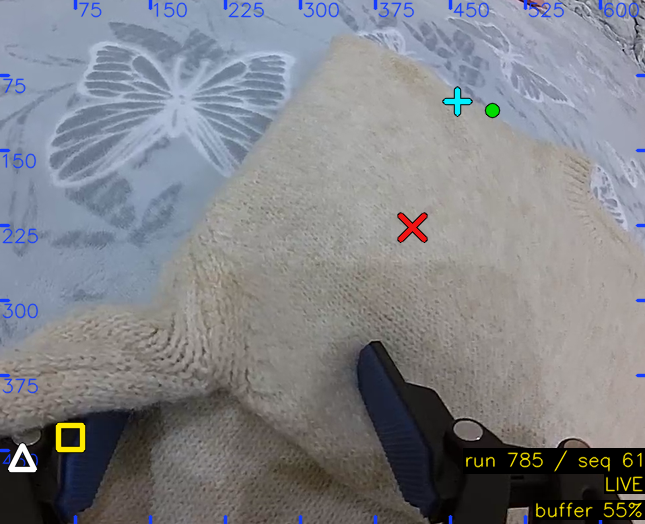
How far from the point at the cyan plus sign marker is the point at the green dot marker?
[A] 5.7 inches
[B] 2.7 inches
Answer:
[B]
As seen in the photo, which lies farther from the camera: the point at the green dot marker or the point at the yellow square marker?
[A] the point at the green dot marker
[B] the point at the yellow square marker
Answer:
[A]
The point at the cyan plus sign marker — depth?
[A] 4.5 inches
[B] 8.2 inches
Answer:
[B]
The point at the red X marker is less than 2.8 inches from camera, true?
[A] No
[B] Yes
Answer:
[A]
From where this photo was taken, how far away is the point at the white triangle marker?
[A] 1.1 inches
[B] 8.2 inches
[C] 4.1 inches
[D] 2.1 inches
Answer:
[D]
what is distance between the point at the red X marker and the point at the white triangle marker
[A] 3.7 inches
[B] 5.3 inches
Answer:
[B]
